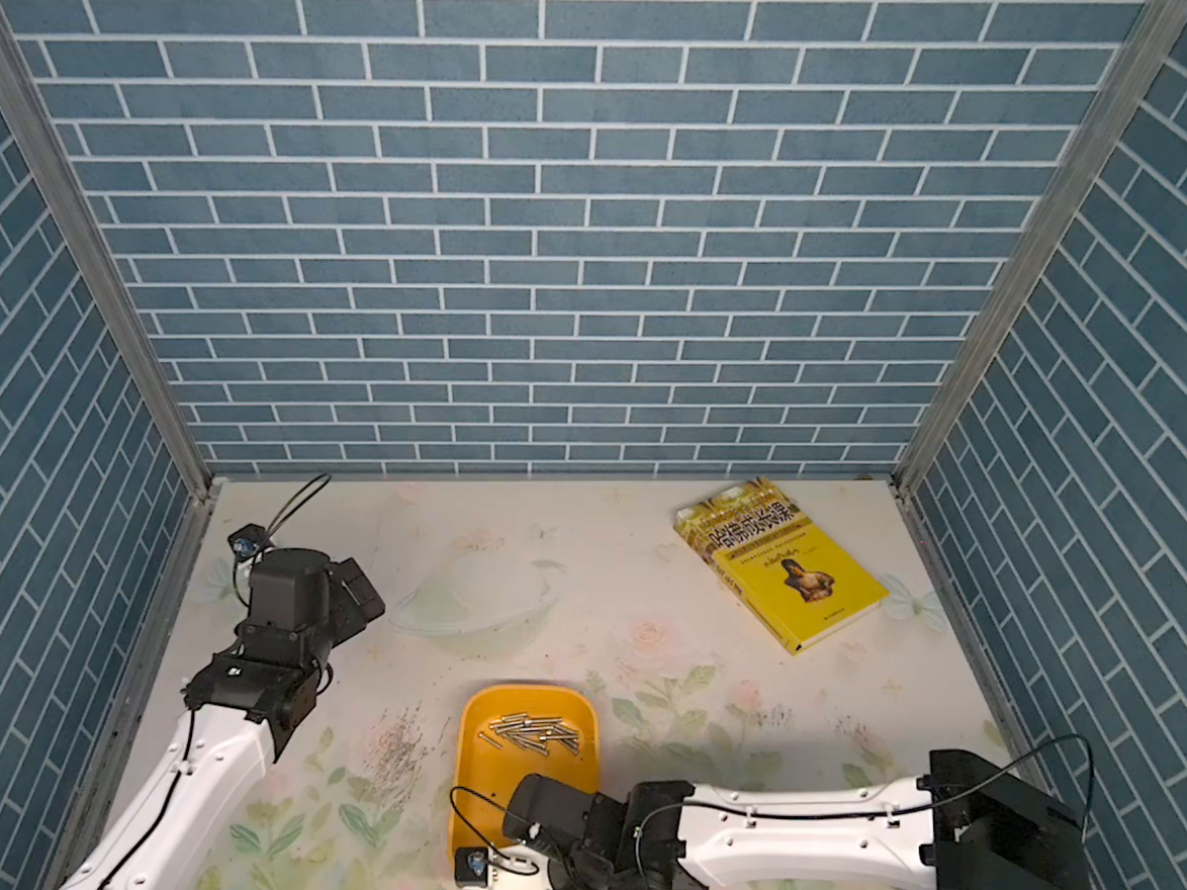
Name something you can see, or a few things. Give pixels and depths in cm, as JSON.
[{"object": "yellow paperback book", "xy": [807, 590], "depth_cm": 105.4}]
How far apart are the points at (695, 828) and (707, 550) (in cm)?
59.9
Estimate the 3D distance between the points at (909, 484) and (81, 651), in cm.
127.5
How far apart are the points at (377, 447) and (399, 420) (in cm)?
7.7
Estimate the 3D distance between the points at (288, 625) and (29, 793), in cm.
48.9
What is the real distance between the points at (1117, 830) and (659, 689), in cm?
52.9
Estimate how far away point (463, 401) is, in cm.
115.7
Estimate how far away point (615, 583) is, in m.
1.100
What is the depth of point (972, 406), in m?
1.118
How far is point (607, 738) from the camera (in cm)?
93.8
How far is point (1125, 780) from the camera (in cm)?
82.8
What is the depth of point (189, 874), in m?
0.482
